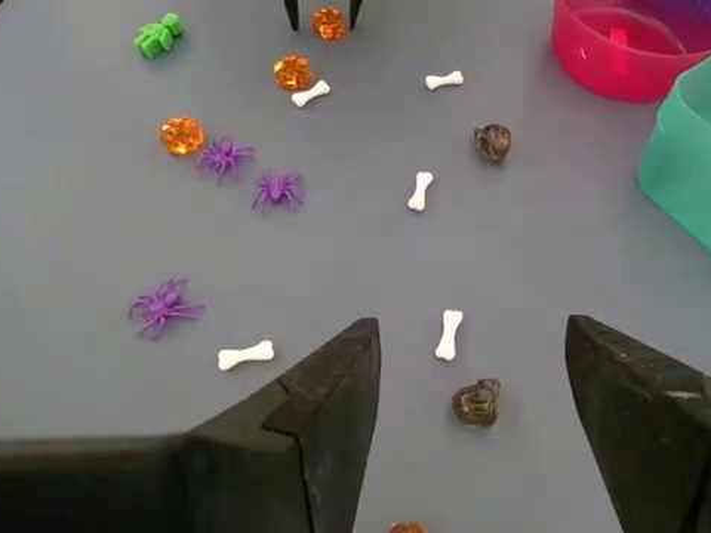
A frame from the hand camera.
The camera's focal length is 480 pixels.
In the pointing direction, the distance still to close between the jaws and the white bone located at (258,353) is 9.8cm.
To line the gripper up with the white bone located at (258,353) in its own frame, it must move 6.0cm down.
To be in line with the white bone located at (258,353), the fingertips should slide 8.8cm to the left.
